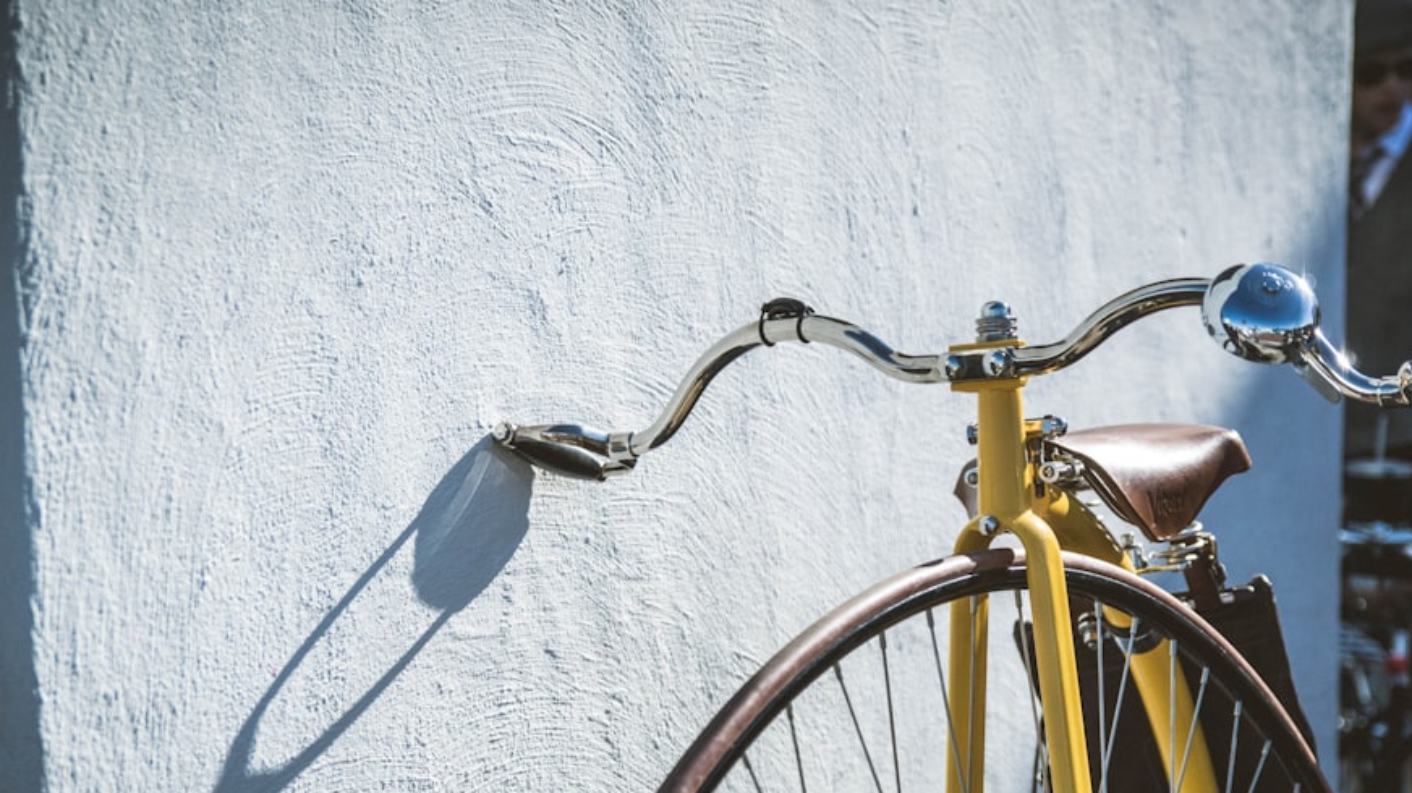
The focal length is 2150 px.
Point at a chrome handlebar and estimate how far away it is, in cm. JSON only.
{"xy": [1229, 311], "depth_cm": 118.6}
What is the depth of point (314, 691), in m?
1.316
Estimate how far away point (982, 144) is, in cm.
174.4
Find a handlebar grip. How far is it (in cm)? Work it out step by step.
Location: (557, 452)
Endpoints: (491, 434), (627, 470)
Span in pixels = √((627 − 491)² + (470 − 434)²) = 141 px
Actual span ≈ 9.1 cm
Depth = focal length × actual span ÷ span in pixels = 2150 × 9.1 ÷ 141 = 138.8 cm
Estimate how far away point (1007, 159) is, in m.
1.772
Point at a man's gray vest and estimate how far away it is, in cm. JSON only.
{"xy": [1406, 284], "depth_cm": 318.5}
